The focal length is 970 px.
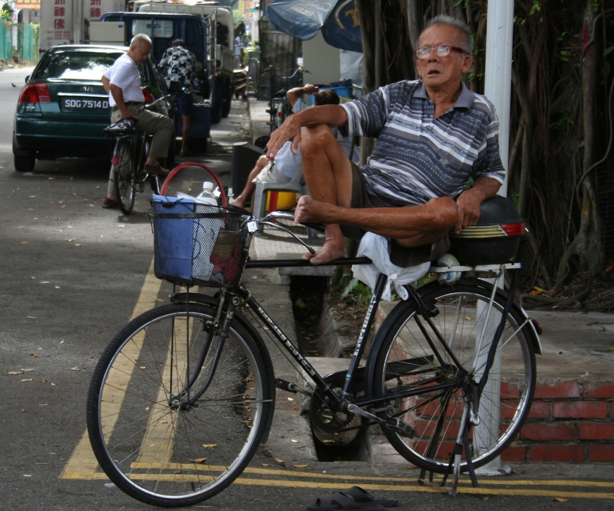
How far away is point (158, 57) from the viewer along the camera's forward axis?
19.6 m

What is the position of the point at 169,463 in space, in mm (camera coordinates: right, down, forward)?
(-549, 832, 3866)

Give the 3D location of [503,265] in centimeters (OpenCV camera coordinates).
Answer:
(80, 4, 394)

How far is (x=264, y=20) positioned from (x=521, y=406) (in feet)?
72.5

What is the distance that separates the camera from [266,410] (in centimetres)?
370

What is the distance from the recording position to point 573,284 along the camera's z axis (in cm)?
616

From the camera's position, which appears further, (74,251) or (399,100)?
(74,251)

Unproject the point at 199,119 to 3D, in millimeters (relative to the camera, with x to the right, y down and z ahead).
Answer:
(-1825, -2303, 16331)

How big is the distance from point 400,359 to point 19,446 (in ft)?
5.51

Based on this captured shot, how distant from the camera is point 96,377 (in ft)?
11.2

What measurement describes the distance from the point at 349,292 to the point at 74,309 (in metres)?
1.91

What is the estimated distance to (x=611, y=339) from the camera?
16.6ft

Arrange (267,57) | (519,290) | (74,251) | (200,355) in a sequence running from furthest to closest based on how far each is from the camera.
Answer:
1. (267,57)
2. (74,251)
3. (519,290)
4. (200,355)

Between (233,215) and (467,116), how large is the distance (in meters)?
1.06

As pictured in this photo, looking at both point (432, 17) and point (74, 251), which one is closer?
point (432, 17)

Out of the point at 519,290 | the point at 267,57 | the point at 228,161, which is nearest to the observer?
the point at 519,290

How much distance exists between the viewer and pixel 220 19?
27.0 metres

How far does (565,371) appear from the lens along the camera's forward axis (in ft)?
14.4

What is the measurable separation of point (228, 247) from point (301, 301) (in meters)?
4.37

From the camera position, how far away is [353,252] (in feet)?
22.6

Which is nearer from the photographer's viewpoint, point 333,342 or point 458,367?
point 458,367

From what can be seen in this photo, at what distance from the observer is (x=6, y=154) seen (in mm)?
14570

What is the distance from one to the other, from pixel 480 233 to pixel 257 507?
1.37 meters
